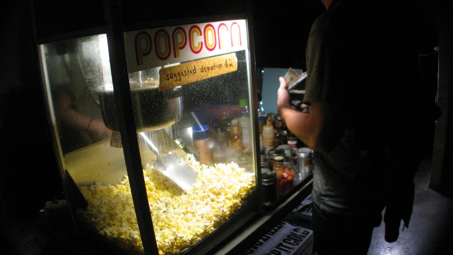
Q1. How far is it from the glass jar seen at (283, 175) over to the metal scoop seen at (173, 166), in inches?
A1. 16.9

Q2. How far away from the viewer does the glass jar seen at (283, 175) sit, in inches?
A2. 46.1

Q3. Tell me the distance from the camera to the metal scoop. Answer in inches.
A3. 39.3

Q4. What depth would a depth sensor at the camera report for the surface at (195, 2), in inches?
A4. 30.5

